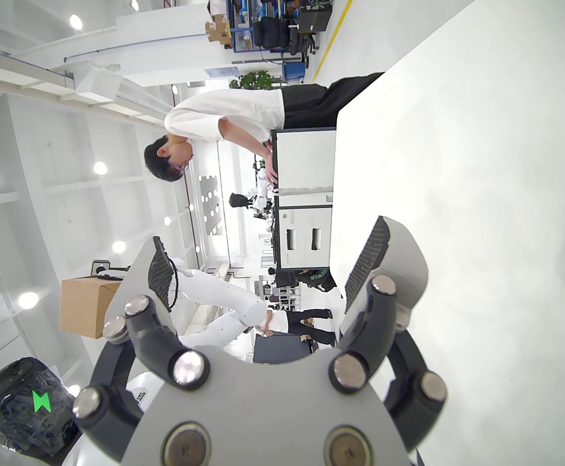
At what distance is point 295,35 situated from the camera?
3.338 meters

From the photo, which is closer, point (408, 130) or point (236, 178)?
point (408, 130)

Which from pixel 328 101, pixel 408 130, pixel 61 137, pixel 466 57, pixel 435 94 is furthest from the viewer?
pixel 61 137

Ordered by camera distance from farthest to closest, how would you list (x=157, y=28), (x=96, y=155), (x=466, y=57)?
(x=96, y=155), (x=157, y=28), (x=466, y=57)

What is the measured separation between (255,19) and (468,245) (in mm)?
5188

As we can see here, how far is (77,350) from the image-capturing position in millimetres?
5628

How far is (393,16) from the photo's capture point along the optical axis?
132.3cm

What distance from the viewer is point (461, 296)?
23.4 cm

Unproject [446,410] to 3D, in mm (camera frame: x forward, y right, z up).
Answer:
(244, 225, -233)

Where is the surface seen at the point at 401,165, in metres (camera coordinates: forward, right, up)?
(0.353, 0.221, 0.109)

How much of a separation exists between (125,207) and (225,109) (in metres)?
7.257

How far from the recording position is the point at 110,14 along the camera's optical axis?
4.469 meters

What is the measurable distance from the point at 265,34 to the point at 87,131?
587.1 centimetres

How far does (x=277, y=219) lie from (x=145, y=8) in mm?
7027

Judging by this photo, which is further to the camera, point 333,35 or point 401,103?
point 333,35

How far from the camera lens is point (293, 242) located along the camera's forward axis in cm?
112.2

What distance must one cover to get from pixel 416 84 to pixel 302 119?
2.585 feet

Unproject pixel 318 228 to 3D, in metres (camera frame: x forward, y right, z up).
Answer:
(1.081, 0.228, -0.004)

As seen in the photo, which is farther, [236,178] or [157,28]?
[236,178]

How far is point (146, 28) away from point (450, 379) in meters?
7.171

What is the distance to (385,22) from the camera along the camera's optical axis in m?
1.433

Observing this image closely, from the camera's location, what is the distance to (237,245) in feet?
24.915

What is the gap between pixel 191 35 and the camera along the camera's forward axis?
4.865 meters
